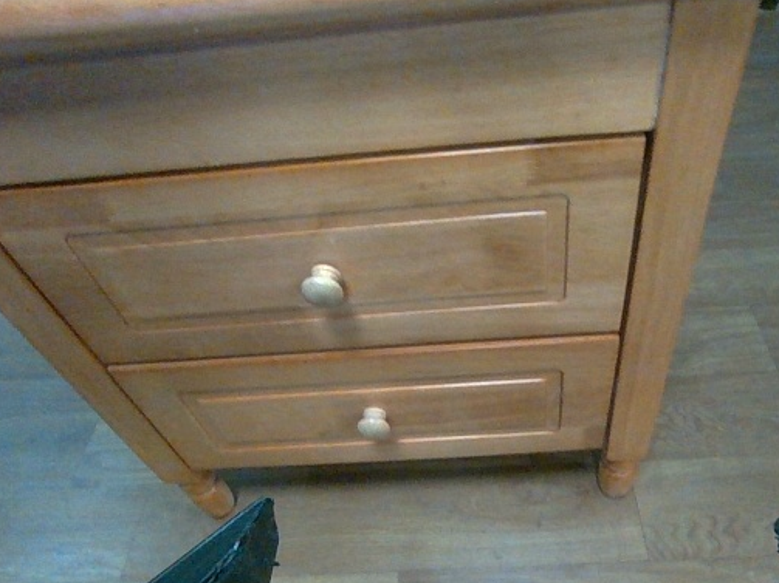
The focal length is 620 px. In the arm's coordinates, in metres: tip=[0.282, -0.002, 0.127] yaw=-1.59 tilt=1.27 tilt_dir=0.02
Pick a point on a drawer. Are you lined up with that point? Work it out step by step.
Drawer: at (321, 245)
Spot straight below the gripper: below the picture
Error right in the picture: about -0.109 m
Error up in the picture: about 0.247 m
Picture right, in the arm's axes = (cos(yaw), sin(yaw)) = (cos(-1.59), sin(-1.59)) = (-0.019, -1.000)
Picture up, in the arm's axes = (-sin(yaw), cos(yaw)) = (1.000, -0.019)
Move = error right * picture right + error up * picture up = -0.109 * (-0.019, -1.000) + 0.247 * (1.000, -0.019) = (0.249, 0.104) m
Goal = tip + move = (0.282, -0.002) + (0.249, 0.104) = (0.531, 0.102) m
Distance to move = sqrt(0.249^2 + 0.104^2) = 0.270 m
Lined up (within 0.02 m)? 0.270 >= 0.02, so no
